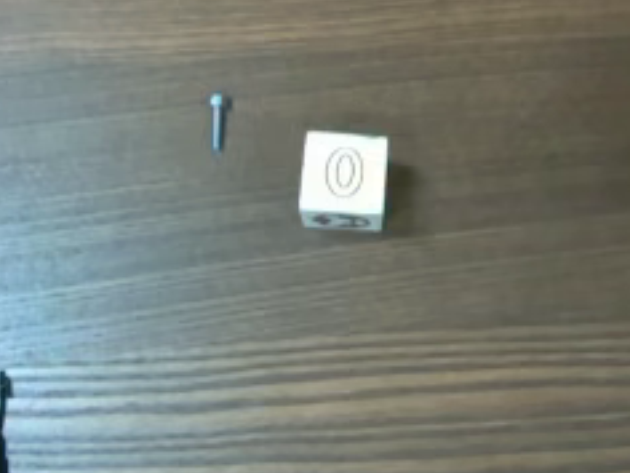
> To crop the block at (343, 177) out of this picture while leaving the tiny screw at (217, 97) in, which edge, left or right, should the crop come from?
right
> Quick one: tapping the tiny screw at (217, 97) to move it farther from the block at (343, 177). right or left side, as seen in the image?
right
